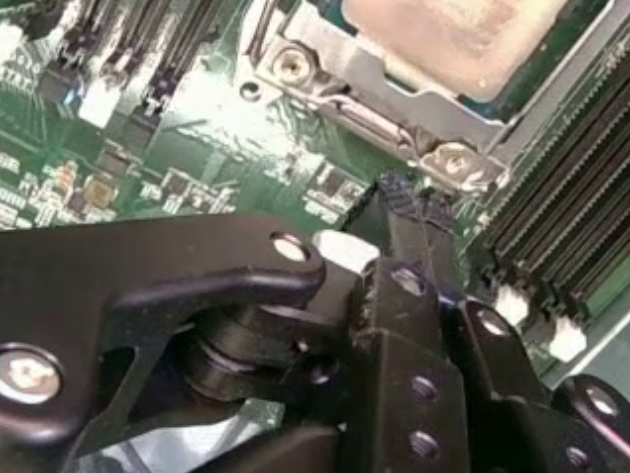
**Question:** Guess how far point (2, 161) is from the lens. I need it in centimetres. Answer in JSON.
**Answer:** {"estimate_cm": 21}

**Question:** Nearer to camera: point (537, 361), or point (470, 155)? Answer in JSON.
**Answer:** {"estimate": "point (470, 155)"}

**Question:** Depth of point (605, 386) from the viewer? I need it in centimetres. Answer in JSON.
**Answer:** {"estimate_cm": 12}

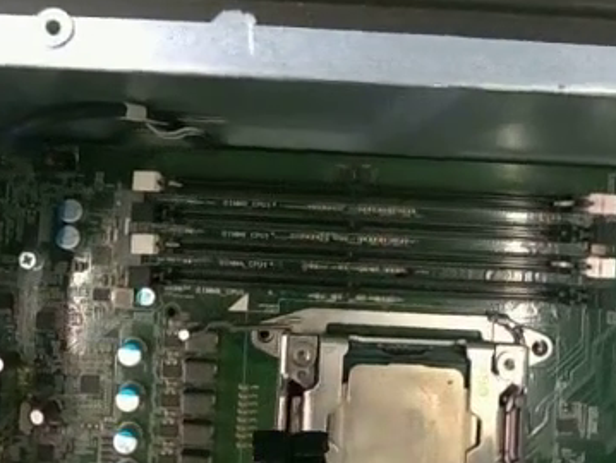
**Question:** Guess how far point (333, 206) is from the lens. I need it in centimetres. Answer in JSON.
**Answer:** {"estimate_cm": 23}

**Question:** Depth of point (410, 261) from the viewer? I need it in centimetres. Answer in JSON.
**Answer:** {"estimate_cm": 24}

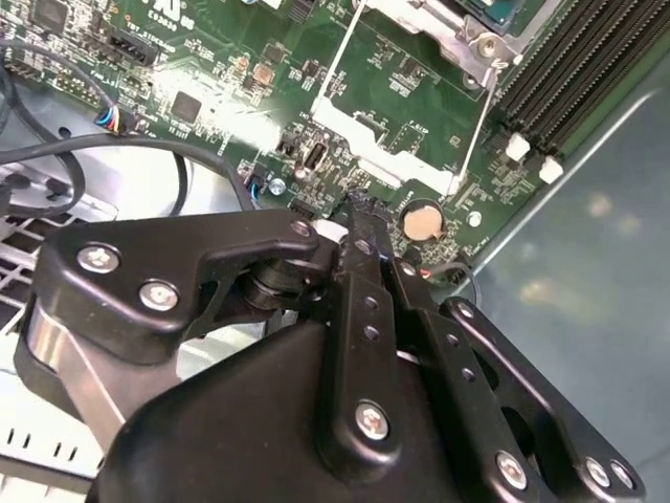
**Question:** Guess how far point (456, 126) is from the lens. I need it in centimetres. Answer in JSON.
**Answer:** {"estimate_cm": 19}

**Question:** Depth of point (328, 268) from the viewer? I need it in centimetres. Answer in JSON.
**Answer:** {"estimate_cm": 12}

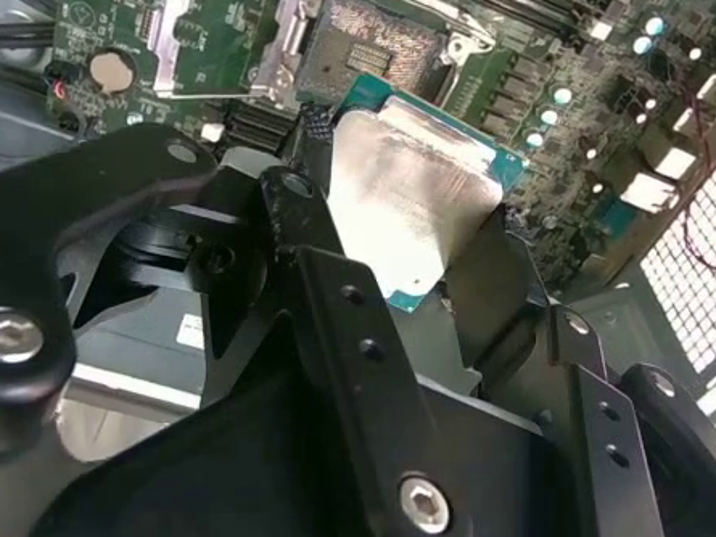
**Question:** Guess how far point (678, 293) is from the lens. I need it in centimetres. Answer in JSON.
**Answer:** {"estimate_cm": 29}

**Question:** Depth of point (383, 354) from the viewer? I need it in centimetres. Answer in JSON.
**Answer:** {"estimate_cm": 8}

